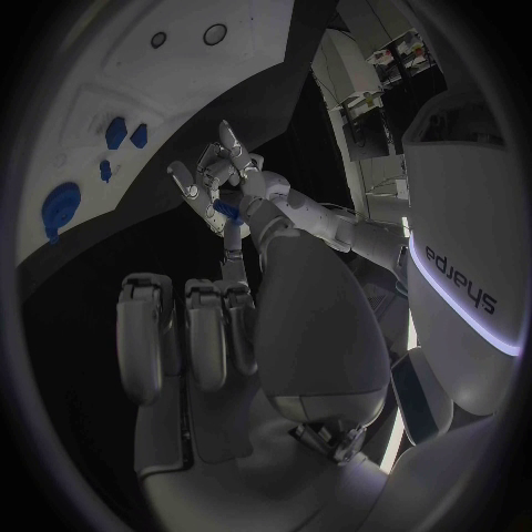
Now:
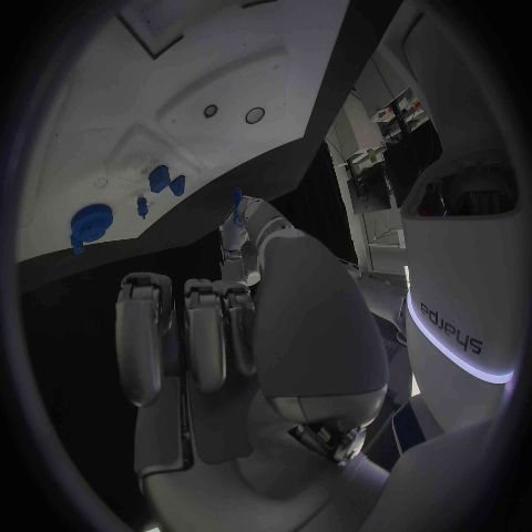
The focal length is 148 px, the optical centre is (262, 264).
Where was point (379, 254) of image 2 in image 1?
[376, 203]
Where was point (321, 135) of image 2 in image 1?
[307, 62]
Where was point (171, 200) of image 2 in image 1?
[137, 156]
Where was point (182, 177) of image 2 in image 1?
[143, 126]
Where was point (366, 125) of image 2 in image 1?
[361, 67]
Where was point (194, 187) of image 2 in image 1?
[162, 137]
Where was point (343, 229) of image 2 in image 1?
[338, 176]
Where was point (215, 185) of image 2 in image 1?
[188, 131]
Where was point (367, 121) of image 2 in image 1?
[362, 62]
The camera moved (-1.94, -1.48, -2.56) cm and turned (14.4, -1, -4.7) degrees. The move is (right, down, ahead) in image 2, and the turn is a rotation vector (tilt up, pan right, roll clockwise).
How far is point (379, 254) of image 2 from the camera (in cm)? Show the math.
In image 1: (376, 203)
Lens distortion: too large to triangulate
Depth by eye ≈ 277.8 cm
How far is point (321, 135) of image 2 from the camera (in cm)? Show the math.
In image 1: (307, 62)
Lens distortion: too large to triangulate
Depth by eye ≈ 23.9 cm
